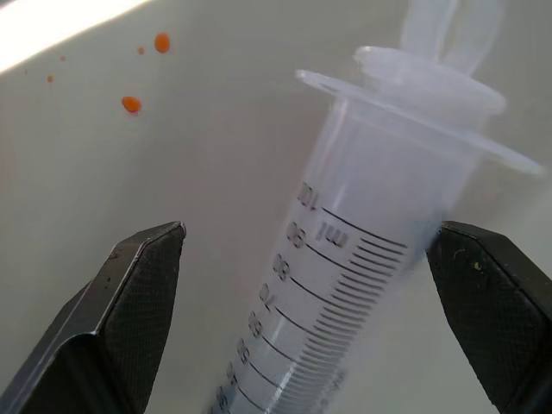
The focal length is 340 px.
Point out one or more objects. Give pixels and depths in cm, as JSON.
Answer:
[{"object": "marked barrel", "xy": [345, 292], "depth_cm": 8.6}]

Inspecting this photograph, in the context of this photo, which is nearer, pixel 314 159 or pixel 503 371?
pixel 503 371

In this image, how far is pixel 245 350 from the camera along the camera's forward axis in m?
0.101

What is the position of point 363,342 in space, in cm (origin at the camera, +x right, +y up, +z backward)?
(2.5, -3.8, -9.6)

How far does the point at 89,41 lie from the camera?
0.422 feet

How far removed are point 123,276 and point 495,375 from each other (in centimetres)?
7.7

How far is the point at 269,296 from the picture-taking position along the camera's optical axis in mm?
94

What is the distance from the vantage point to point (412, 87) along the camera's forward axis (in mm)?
78

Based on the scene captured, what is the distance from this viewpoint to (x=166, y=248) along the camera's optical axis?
8.6 cm

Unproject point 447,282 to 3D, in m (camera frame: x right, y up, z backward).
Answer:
(0.043, -0.019, -0.086)

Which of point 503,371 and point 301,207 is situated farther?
point 301,207

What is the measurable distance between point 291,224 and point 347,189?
0.017 m

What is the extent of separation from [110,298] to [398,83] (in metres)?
0.076

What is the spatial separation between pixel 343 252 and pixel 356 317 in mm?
20

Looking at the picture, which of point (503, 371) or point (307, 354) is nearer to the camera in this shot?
point (503, 371)

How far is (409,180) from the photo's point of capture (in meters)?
0.079

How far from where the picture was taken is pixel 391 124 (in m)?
0.077

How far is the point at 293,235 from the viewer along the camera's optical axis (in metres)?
0.088
